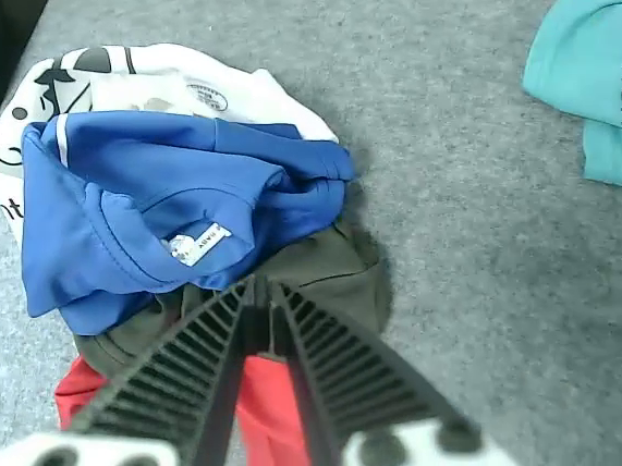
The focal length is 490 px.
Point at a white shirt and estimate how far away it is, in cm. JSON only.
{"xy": [158, 81], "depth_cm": 32.9}
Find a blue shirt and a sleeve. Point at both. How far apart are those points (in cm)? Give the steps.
Blue shirt: pixel (169, 206), depth ≈ 28.8 cm
Sleeve: pixel (592, 85), depth ≈ 32.2 cm
Gap in the image plane ≈ 27.9 cm
Depth gap = 32.2 - 28.8 = 3.4 cm
Distance = √(gap in the image plane² + depth gap²) = √(27.9² + 3.4²) = 28.1 cm
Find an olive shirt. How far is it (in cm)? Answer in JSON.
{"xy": [326, 276], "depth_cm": 30.1}
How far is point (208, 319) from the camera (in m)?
0.115
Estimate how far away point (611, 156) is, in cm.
31.6
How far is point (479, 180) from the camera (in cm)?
33.9
